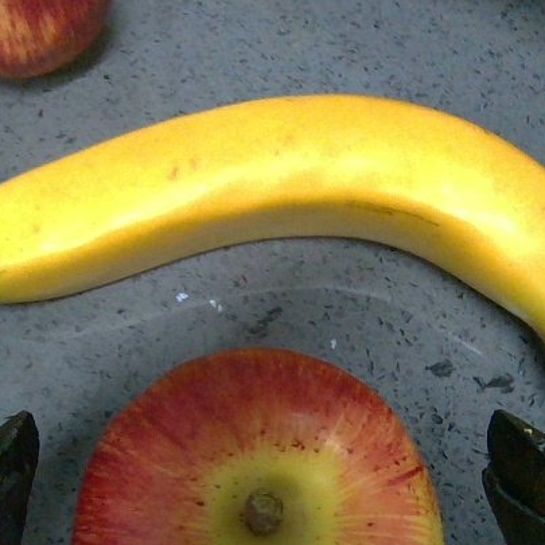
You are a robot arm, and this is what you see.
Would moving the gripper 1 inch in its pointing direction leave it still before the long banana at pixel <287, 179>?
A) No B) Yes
B)
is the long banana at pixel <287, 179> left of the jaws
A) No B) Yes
A)
